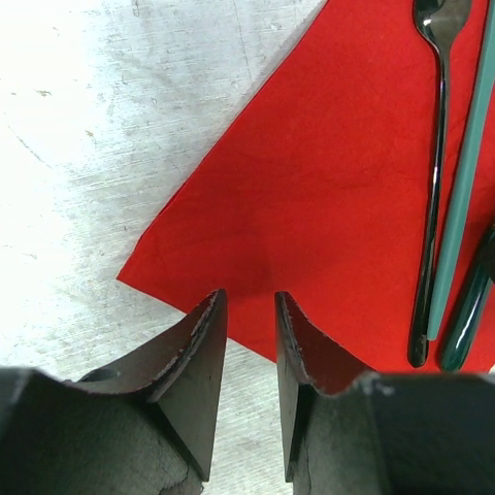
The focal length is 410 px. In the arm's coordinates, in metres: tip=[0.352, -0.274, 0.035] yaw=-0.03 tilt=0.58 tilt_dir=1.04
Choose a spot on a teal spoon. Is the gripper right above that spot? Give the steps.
Teal spoon: at (491, 59)
Going straight down, the gripper lands at: (241, 279)
Gap right in the picture: about 0.097 m
Gap up in the picture: about 0.083 m
Picture right, in the arm's axes = (cos(yaw), sin(yaw)) = (cos(-0.03), sin(-0.03)) = (1.000, -0.030)
Picture up, in the arm's axes = (-sin(yaw), cos(yaw)) = (0.030, 1.000)
Move = gap right * picture right + gap up * picture up = 0.097 * (1.000, -0.030) + 0.083 * (0.030, 1.000) = (0.099, 0.080) m
New position = tip + move = (0.352, -0.274) + (0.099, 0.080) = (0.451, -0.194) m
Distance to move = sqrt(0.099^2 + 0.080^2) = 0.127 m
Lined up (within 0.02 m)? 0.127 >= 0.02, so no
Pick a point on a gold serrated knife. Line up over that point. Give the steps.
Gold serrated knife: at (464, 324)
Going straight down, the gripper lands at: (241, 279)
Gap right in the picture: about 0.114 m
Gap up in the picture: about -0.038 m
Picture right, in the arm's axes = (cos(yaw), sin(yaw)) = (cos(-0.03), sin(-0.03)) = (1.000, -0.030)
Picture up, in the arm's axes = (-sin(yaw), cos(yaw)) = (0.030, 1.000)
Move = gap right * picture right + gap up * picture up = 0.114 * (1.000, -0.030) + (-0.038) * (0.030, 1.000) = (0.113, -0.041) m
New position = tip + move = (0.352, -0.274) + (0.113, -0.041) = (0.465, -0.315) m
Distance to move = sqrt(0.113^2 + (-0.041)^2) = 0.120 m
Lined up to begin with (within 0.02 m)? 0.120 >= 0.02, so no
